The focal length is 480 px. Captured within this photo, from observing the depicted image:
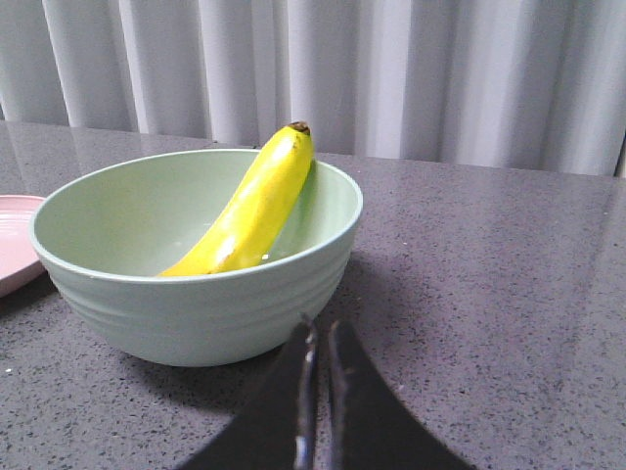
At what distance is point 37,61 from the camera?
825mm

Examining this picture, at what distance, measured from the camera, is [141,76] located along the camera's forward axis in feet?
2.48

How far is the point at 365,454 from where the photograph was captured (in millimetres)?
64

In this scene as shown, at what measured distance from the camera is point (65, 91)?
81.3 centimetres

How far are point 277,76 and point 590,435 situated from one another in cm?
59.5

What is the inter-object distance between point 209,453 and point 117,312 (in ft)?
0.62

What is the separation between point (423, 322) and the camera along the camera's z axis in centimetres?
33.8

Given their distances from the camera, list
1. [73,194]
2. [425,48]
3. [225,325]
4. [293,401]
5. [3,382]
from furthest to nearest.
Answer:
1. [425,48]
2. [73,194]
3. [3,382]
4. [225,325]
5. [293,401]

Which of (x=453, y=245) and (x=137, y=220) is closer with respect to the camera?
(x=137, y=220)

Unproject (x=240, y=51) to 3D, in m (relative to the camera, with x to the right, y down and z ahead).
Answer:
(-0.113, -0.255, 0.707)

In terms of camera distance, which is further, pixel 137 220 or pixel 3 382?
pixel 137 220

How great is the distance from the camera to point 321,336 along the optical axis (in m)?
0.10

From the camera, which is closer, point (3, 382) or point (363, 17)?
point (3, 382)

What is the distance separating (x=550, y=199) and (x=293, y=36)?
15.35 inches

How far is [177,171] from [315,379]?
317 millimetres

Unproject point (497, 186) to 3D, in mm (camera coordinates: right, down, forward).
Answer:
(216, -46, 574)

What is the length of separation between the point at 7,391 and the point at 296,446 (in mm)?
286

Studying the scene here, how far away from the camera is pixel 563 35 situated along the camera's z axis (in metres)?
0.58

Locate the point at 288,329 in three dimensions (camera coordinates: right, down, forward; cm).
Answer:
(-1.6, 5.8, 26.4)

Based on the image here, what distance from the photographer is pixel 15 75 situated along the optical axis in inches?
33.29

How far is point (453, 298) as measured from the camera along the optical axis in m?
0.37

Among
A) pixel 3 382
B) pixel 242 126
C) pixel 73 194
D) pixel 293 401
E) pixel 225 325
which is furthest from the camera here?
pixel 242 126

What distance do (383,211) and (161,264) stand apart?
9.63 inches
